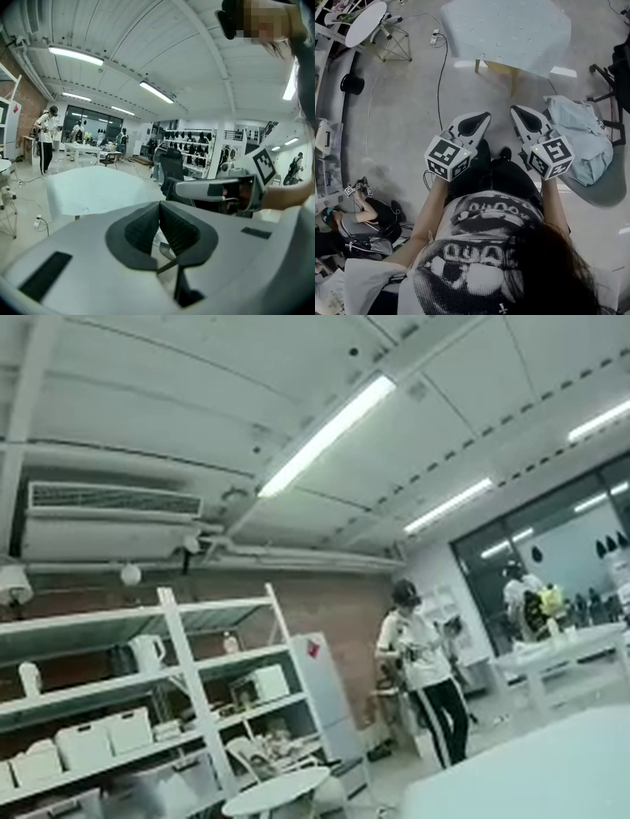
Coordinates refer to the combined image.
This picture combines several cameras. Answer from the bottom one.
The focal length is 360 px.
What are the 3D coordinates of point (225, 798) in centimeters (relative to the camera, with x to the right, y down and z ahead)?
(-53.5, 136.9, 180.2)

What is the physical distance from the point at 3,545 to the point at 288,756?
8.493ft

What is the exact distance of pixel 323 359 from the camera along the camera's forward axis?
232.8 cm

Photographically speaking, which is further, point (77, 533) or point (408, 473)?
point (408, 473)

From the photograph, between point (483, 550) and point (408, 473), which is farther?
point (483, 550)

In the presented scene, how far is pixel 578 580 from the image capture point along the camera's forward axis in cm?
449.1

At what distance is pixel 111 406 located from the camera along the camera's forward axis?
1.950 metres

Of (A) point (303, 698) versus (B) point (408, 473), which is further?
(B) point (408, 473)

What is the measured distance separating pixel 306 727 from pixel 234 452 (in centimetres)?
228.4

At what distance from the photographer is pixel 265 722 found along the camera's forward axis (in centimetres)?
275.7

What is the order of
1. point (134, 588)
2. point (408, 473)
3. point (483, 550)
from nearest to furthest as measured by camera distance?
point (134, 588) → point (408, 473) → point (483, 550)

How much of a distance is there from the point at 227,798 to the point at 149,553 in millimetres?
2090

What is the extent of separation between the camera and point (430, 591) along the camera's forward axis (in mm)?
5283

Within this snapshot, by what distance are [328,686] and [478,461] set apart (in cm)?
292.6

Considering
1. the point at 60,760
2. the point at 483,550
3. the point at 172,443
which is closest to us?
the point at 60,760

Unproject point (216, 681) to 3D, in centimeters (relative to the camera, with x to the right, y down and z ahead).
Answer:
(-85.8, 96.5, 290.7)

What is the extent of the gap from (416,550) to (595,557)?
2513 mm

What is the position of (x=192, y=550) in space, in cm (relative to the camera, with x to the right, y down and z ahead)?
(-96.4, -15.8, 280.5)

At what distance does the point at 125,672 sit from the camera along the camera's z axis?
193.7cm

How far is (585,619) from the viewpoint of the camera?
440.4cm

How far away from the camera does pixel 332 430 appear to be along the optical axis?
2403 millimetres

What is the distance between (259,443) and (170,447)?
68.6 centimetres

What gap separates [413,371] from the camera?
2.339 m
